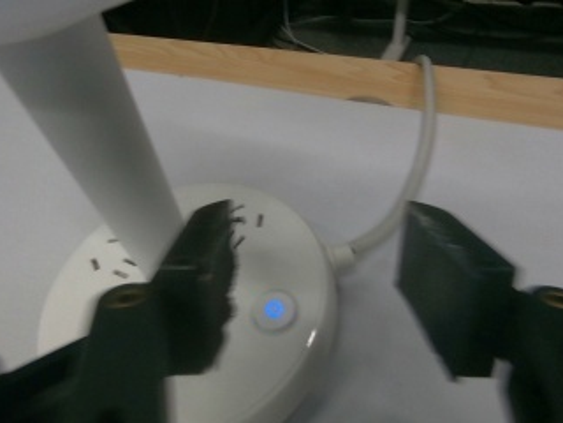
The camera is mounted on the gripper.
I want to know how far the wooden edge strip at (x=523, y=92) is from point (x=190, y=99). [inches] Answer: About 10.2 inches
Let me know how far beyond the stem at (x=97, y=133) the wooden edge strip at (x=523, y=92) sits along the viewing direction. [inches] Answer: About 8.1 inches
From where this photo was taken, how far away is point (x=102, y=37) (inches)? Answer: About 3.2 inches
the camera and point (x=535, y=279) more than 10 inches apart? True or false? Answer: False
What is the distance between the stem at (x=97, y=133) and point (x=102, y=37), measured point to point (inches)? Answer: About 0.8 inches
distance from camera to point (x=190, y=99) (inches)? Answer: About 11.8 inches
